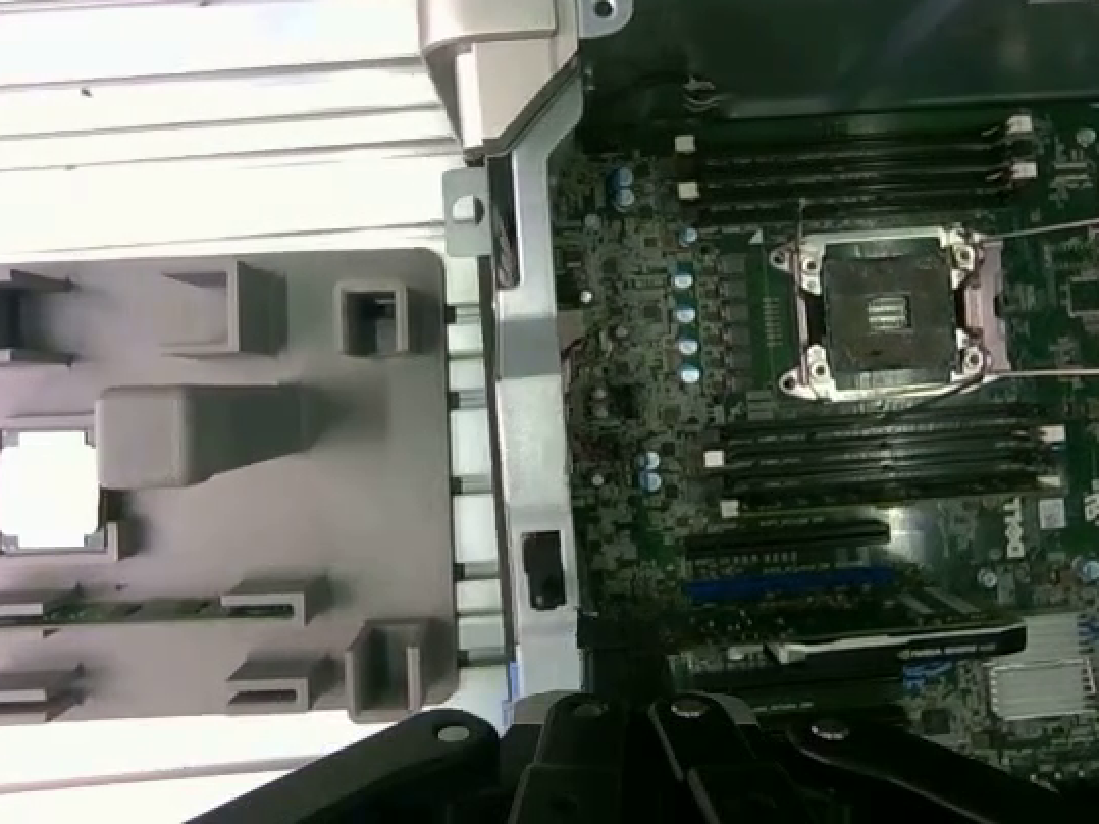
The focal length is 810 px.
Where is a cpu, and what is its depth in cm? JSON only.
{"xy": [47, 488], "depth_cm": 34.7}
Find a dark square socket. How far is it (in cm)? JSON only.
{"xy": [881, 313], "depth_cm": 35.8}
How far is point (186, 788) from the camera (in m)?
0.361
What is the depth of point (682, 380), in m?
0.356
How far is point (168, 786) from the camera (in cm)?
36.2
